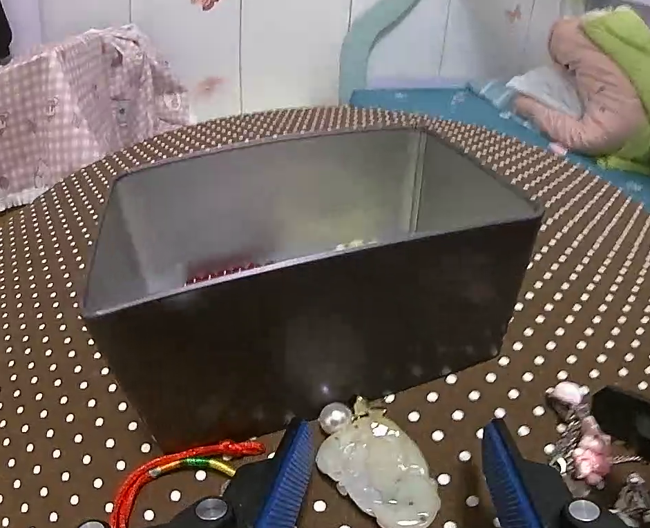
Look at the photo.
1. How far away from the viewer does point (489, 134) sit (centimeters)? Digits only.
39.2
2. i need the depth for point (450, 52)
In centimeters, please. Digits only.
152.6
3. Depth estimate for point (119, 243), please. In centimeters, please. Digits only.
14.8
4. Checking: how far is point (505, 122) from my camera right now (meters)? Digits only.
1.308
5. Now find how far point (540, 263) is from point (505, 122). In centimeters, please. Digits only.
129.4
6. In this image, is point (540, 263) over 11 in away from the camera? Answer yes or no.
no
